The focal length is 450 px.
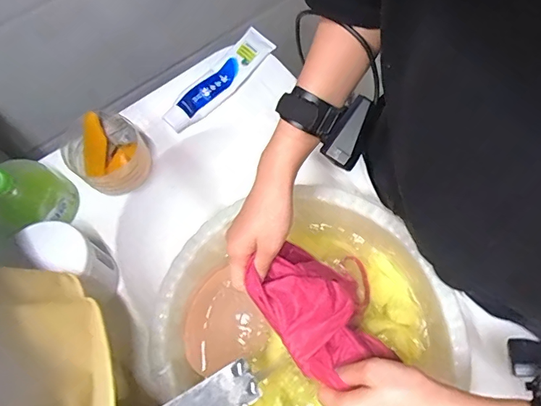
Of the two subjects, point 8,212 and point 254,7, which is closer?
point 8,212

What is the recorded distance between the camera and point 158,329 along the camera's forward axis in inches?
22.40

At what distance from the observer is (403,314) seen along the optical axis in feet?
1.876

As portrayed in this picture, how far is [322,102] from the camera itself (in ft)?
1.388

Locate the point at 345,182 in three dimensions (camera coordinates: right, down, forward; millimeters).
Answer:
(105, -29, 615)

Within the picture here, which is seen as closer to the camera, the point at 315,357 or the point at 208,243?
the point at 315,357

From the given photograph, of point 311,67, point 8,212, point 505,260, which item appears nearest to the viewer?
point 505,260

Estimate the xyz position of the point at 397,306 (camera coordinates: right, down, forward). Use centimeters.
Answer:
(16.6, 13.2, 57.7)

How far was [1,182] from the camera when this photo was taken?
53.3 centimetres

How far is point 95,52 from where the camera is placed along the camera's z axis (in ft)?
2.946

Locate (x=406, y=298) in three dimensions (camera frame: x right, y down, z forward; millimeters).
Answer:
(178, 123, 578)

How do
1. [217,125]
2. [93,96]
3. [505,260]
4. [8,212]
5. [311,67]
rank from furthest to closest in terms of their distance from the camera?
[93,96] → [217,125] → [8,212] → [311,67] → [505,260]

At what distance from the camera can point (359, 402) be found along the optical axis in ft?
1.277

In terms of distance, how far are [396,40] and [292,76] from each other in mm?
424

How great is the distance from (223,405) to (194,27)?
0.827 m

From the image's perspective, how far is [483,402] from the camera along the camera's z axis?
0.344m

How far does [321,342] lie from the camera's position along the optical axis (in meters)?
0.450

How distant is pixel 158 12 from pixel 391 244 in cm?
66.7

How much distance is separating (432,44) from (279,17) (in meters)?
0.920

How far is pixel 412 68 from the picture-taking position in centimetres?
29.8

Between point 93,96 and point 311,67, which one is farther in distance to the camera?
point 93,96

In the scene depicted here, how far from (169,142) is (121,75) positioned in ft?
1.297

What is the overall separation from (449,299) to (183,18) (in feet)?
2.596
